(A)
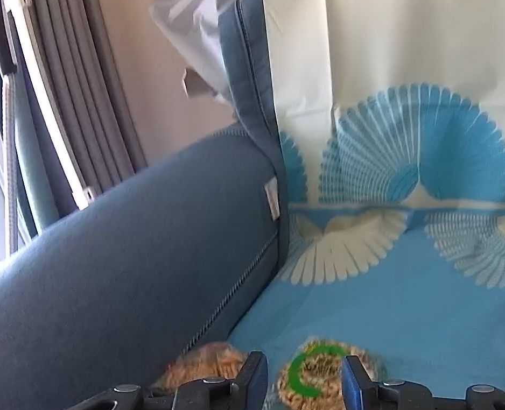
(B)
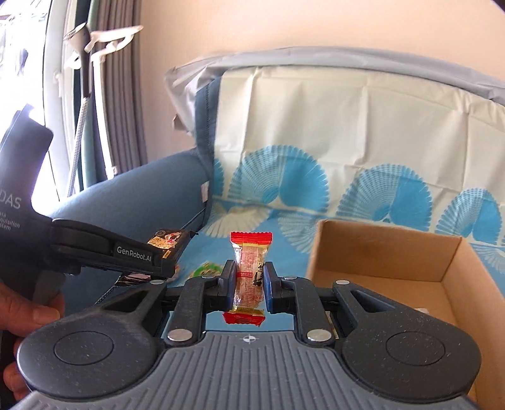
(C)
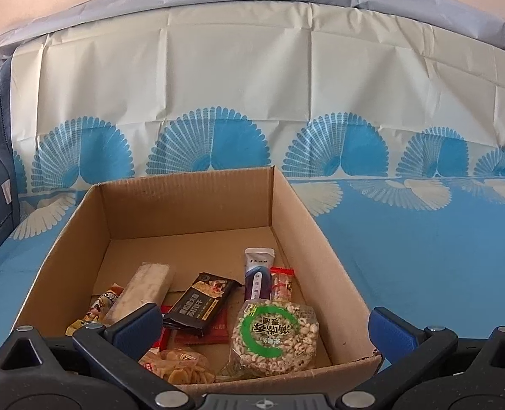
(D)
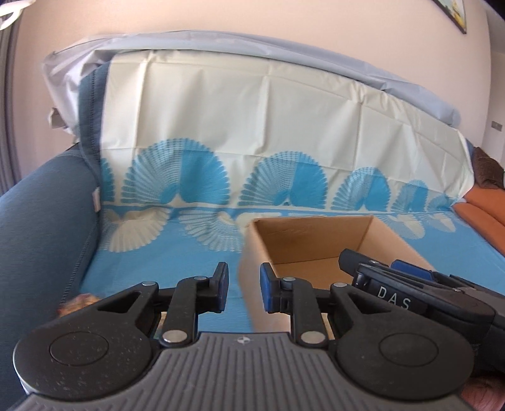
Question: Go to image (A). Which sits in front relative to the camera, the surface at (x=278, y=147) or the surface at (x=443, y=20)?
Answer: The surface at (x=443, y=20).

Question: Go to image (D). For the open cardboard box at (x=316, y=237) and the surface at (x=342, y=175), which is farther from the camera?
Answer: The surface at (x=342, y=175).

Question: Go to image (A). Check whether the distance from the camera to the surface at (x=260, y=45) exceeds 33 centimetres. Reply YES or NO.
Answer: YES.

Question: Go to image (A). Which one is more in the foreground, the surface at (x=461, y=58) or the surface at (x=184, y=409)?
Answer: The surface at (x=184, y=409).

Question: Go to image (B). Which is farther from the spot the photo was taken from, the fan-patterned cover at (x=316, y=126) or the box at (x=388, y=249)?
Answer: The fan-patterned cover.

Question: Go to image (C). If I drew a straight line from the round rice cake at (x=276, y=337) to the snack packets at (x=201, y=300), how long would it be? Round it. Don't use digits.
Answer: Ten centimetres.

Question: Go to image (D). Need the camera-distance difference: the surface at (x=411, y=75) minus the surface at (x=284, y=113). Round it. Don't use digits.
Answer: Seventeen centimetres.

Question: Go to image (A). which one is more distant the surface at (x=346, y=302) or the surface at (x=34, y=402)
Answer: The surface at (x=346, y=302).

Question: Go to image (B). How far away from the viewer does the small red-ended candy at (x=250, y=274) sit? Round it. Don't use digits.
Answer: Fourteen centimetres.

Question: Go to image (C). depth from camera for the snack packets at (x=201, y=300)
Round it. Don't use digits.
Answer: Thirty-three centimetres.

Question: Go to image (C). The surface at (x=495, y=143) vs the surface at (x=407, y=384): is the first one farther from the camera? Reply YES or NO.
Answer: YES.

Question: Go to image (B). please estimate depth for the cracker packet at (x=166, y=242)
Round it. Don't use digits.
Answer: Twenty-five centimetres.

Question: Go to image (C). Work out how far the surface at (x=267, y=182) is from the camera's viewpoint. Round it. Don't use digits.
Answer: Forty-eight centimetres.

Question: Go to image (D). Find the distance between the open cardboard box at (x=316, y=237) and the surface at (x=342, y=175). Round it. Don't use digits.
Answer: Thirty-four centimetres.

